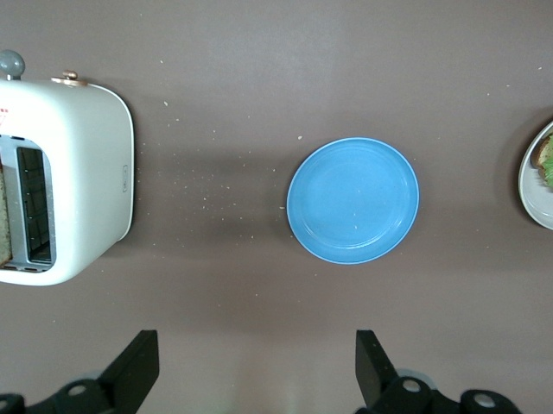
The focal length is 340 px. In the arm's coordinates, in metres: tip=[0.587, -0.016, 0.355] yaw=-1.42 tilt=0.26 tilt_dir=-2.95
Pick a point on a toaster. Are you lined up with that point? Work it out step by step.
Toaster: pixel (67, 140)
Going straight down, the gripper lands at: (269, 170)
Gap right in the picture ≈ -0.198 m
Gap up in the picture ≈ 0.072 m
Picture right, in the arm's axes = (cos(yaw), sin(yaw)) = (cos(-1.42), sin(-1.42)) = (0.150, -0.989)
Picture up, in the arm's axes = (-sin(yaw), cos(yaw)) = (0.989, 0.150)
Move = gap right × picture right + gap up × picture up = -0.198 × (0.150, -0.989) + 0.072 × (0.989, 0.150) = (0.042, 0.207) m
Target = tip + move = (0.587, -0.016) + (0.042, 0.207) = (0.629, 0.191) m
Distance to move = √(0.042² + 0.207²) = 0.211 m
Lined up (within 0.02 m)? 0.211 ≥ 0.02, so no
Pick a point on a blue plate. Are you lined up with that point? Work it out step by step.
Blue plate: pixel (352, 206)
Going straight down, the gripper lands at: (269, 170)
Gap right in the picture ≈ 0.127 m
Gap up in the picture ≈ -0.058 m
Picture right, in the arm's axes = (cos(yaw), sin(yaw)) = (cos(-1.42), sin(-1.42)) = (0.150, -0.989)
Picture up, in the arm's axes = (-sin(yaw), cos(yaw)) = (0.989, 0.150)
Move = gap right × picture right + gap up × picture up = 0.127 × (0.150, -0.989) + (-0.058) × (0.989, 0.150) = (-0.038, -0.134) m
Target = tip + move = (0.587, -0.016) + (-0.038, -0.134) = (0.549, -0.150) m
Distance to move = √((-0.038)² + (-0.134)²) = 0.139 m
Lined up (within 0.02 m)? 0.139 ≥ 0.02, so no
